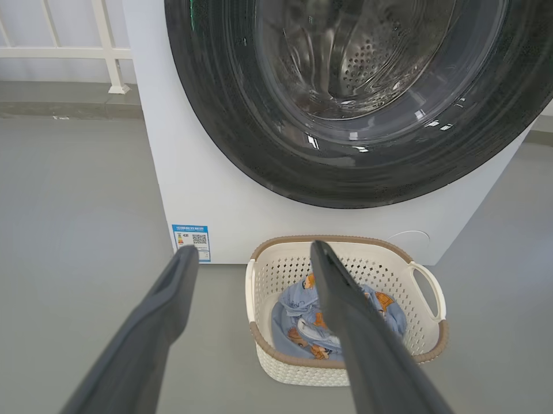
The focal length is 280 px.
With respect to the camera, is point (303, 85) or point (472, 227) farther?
point (472, 227)

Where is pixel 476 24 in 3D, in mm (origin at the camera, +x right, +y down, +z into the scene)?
(241, -221, 337)

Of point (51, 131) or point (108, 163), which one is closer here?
point (108, 163)

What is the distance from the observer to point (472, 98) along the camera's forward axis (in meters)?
0.364

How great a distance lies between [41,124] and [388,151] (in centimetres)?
118.9

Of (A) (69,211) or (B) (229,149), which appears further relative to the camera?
(A) (69,211)

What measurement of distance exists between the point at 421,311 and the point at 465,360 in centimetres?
15.5

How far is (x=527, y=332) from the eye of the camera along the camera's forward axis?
1.797 feet

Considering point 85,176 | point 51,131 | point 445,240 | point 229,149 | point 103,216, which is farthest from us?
point 51,131

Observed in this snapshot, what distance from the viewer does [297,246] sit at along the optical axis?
512mm

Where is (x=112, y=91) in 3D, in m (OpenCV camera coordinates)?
(-0.638, -0.449, 1.053)

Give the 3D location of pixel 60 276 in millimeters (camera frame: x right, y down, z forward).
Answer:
(-430, 139, 539)

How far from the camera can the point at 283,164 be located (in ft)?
1.315

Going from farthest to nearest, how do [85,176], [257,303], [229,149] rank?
[85,176], [257,303], [229,149]

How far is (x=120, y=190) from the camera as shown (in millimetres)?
744

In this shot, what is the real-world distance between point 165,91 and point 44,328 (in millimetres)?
458

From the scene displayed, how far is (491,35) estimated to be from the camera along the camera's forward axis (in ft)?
1.089

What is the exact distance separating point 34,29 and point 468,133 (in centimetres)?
130.7

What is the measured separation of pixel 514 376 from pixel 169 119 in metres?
0.689

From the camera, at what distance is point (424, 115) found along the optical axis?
403 mm

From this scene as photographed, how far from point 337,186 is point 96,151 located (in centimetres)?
81.5

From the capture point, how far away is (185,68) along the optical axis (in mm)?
311

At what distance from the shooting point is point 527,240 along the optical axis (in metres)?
0.737
